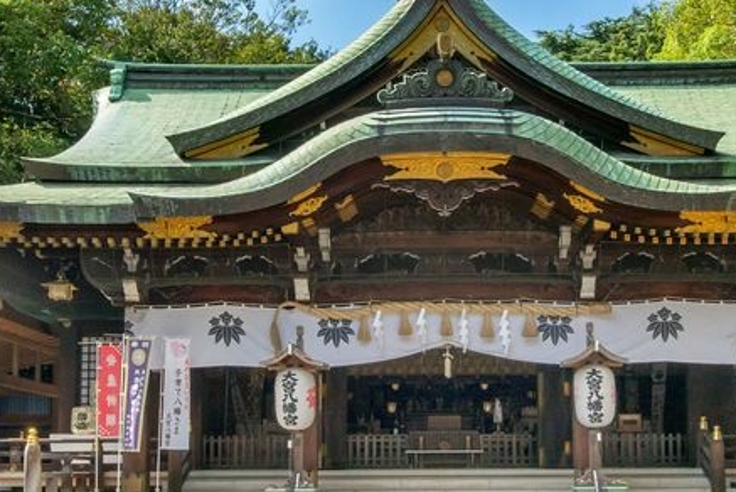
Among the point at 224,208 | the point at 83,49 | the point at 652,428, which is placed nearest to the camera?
the point at 224,208

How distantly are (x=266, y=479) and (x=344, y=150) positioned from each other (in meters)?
5.01

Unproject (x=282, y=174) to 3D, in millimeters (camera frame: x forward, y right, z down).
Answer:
(14751, -1103, -925)

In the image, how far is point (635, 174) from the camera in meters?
14.5

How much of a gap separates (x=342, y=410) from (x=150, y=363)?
10.1 ft

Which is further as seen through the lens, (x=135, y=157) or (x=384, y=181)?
(x=135, y=157)

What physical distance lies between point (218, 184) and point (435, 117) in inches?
161

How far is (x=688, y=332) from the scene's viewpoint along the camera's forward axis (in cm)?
1531

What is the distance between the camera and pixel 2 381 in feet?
71.9

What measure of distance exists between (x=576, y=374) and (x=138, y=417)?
5734mm

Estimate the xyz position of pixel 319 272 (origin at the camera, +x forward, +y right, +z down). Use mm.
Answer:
(15984, -679, 366)

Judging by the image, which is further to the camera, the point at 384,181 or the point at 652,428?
the point at 652,428

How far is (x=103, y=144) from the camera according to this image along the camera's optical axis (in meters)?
19.1

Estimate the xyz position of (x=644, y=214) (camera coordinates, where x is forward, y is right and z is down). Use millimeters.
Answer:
(14474, 3575, -404)

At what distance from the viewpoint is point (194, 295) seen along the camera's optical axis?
638 inches

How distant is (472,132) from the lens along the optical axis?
1397 centimetres

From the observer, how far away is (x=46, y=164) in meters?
17.3

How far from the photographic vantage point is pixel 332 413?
1686 cm

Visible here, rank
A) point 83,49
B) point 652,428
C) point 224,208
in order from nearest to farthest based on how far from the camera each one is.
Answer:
point 224,208
point 652,428
point 83,49

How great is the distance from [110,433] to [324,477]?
3044 millimetres

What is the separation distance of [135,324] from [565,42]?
105ft

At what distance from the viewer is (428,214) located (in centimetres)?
1575
